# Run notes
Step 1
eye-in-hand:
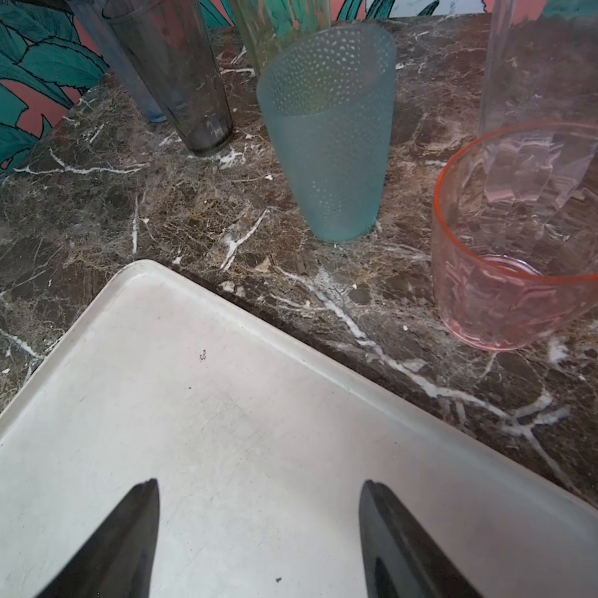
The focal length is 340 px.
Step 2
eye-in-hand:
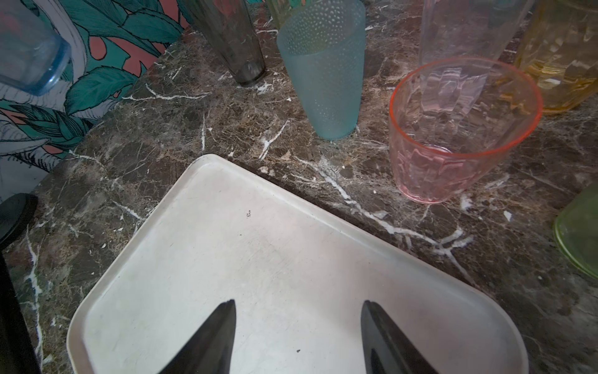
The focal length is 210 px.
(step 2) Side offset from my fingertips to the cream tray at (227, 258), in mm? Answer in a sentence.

Laterally, the cream tray at (227, 258) lies away from the gripper tips by 77 mm to the left.

